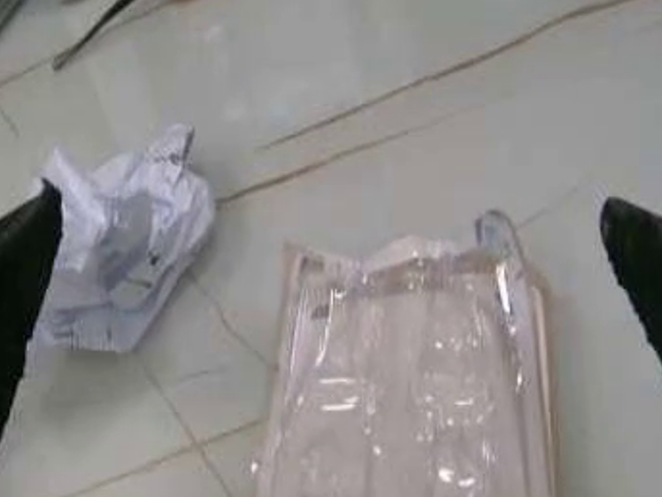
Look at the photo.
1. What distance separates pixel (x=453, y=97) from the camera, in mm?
348 millimetres.
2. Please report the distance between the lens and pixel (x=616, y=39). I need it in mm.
340 millimetres.
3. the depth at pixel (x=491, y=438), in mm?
221 millimetres.
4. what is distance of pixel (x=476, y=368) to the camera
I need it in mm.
237 millimetres.
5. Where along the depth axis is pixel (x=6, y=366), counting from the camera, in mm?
90 millimetres.
